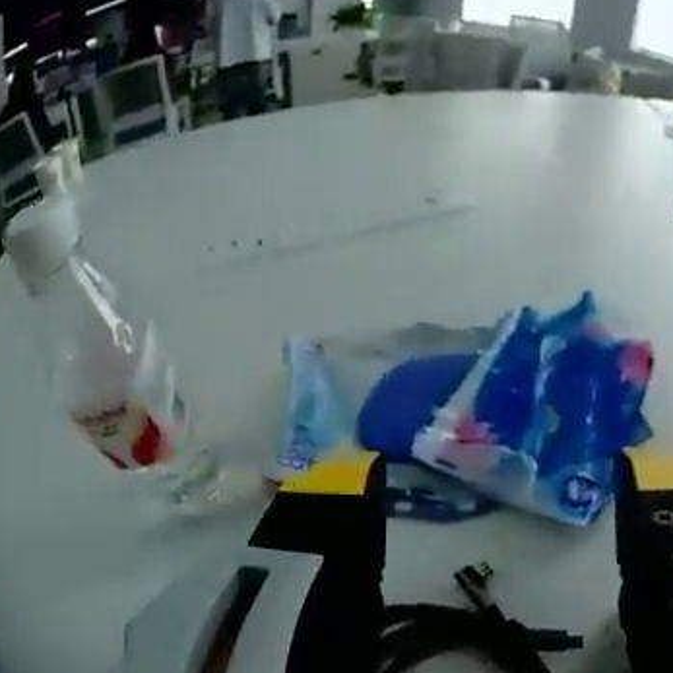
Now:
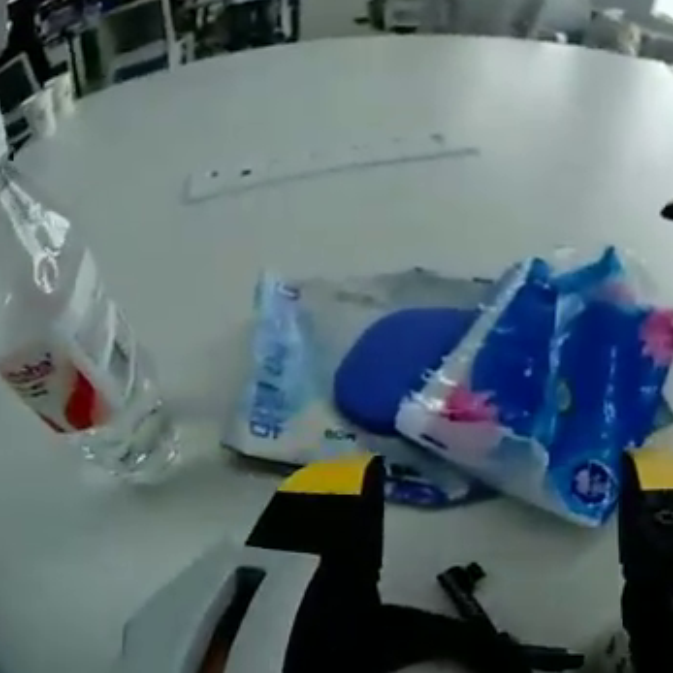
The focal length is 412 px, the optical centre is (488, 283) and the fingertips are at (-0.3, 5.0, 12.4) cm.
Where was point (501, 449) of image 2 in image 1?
[499, 466]
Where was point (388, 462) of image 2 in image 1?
[407, 482]
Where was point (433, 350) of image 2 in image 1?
[441, 390]
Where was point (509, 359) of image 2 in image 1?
[503, 393]
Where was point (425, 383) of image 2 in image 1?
[435, 417]
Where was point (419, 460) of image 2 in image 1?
[434, 481]
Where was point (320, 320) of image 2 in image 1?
[342, 371]
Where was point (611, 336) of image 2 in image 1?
[592, 367]
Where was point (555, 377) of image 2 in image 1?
[541, 404]
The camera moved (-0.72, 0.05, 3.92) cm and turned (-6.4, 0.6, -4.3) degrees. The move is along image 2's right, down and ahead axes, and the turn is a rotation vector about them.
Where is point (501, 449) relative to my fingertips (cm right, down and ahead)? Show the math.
Same point in image 1: (499, 466)
Lens distortion: too large to triangulate
Estimated depth ≈ 14.8 cm
Right of the camera ≈ 0.5 cm
Down from the camera ≈ 6.3 cm
From the fingertips = (right, down, depth) − fingertips = (0.5, 6.3, 14.8) − (-0.3, 5.0, 12.4) = (0.8, 1.3, 2.4) cm
If I closed now, would that point be between the fingertips? no
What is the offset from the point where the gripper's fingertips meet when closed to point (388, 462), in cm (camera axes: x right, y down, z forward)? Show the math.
Same point in image 1: (407, 482)
Lens distortion: too large to triangulate
Estimated depth ≈ 16.7 cm
Right of the camera ≈ -4.4 cm
Down from the camera ≈ 7.9 cm
From the fingertips = (right, down, depth) − fingertips = (-4.4, 7.9, 16.7) − (-0.3, 5.0, 12.4) = (-4.1, 2.9, 4.3) cm
If I closed now, would that point be between the fingertips? no
